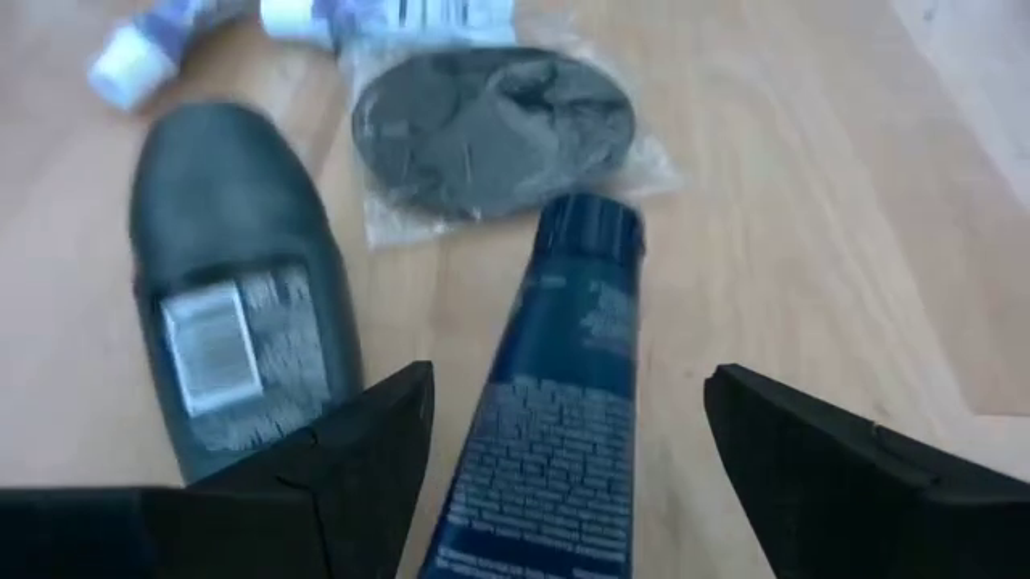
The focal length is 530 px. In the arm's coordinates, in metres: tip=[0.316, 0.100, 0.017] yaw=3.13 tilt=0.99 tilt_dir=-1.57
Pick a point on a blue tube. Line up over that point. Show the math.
Blue tube: at (554, 401)
Spot straight below the gripper: (568, 388)
Offset right in the image ~ -0.003 m
Offset up in the image ~ -0.002 m
Image right, in the arm's axes = (cos(yaw), sin(yaw)) = (cos(3.13), sin(3.13)) = (-1.000, 0.012)
Image up, in the arm's axes = (-sin(yaw), cos(yaw)) = (-0.012, -1.000)
Move = offset right * image right + offset up * image up = -0.003 * (-1.000, 0.012) + (-0.002) * (-0.012, -1.000) = (0.003, 0.002) m
Target = tip + move = (0.316, 0.100) + (0.003, 0.002) = (0.319, 0.102) m
Length of the move = sqrt(0.003**2 + 0.002**2) = 0.004 m
Lined up before the move (within 0.02 m)? 0.004 < 0.02, so yes
